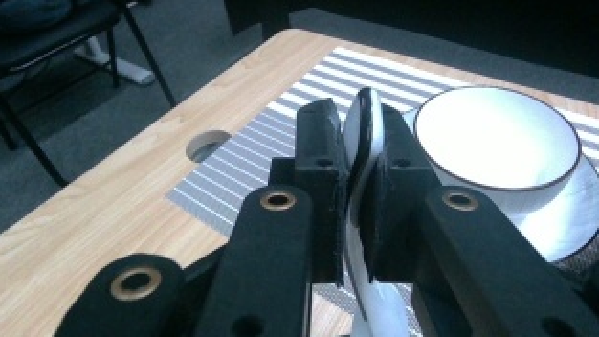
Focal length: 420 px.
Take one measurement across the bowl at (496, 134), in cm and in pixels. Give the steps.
Real size ~ 11.3 cm
Edges: (423, 106), (567, 182)
Apparent size = sqrt((567 - 423)**2 + (182 - 106)**2) = 163 px
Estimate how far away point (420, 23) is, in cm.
147.8
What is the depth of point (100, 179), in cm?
40.8
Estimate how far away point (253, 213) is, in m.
0.069
